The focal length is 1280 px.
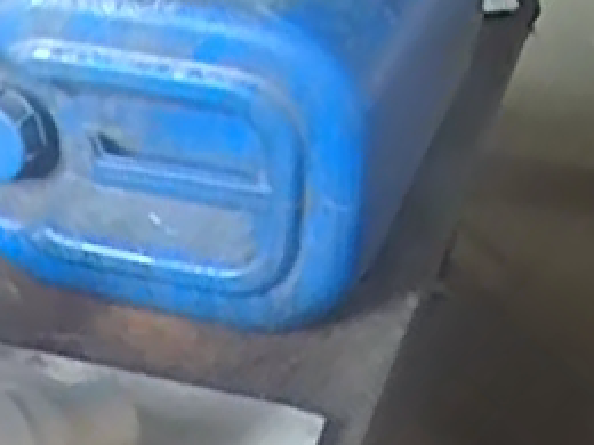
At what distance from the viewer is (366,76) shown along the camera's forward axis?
0.779 meters

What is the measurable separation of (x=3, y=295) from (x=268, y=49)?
0.291 m

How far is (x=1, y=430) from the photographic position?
1.922 feet

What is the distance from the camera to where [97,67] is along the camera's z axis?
784 millimetres

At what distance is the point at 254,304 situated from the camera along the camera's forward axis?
84.9 centimetres

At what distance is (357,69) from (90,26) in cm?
16.5

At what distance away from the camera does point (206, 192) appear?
83.4 cm

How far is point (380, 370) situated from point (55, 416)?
0.306 metres

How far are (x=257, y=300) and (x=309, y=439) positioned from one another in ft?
0.379

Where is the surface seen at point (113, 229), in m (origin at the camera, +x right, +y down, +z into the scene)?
(-0.126, 0.005, 0.872)

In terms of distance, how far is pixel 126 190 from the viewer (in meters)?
0.860

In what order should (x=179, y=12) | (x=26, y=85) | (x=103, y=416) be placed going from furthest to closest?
(x=26, y=85), (x=179, y=12), (x=103, y=416)

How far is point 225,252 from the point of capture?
843mm

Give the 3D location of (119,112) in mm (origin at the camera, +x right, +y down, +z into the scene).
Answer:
(-117, -73, 845)

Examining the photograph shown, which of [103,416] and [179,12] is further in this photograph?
[179,12]

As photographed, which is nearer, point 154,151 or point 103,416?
point 103,416

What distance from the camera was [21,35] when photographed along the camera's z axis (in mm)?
793

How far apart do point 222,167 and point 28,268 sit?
18.0 cm

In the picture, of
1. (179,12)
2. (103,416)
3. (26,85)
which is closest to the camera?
(103,416)

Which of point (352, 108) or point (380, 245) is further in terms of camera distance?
point (380, 245)

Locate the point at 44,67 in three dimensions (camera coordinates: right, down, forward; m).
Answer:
(-0.158, -0.098, 0.793)

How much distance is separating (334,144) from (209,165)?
0.304 feet

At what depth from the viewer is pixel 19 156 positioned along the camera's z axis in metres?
0.844
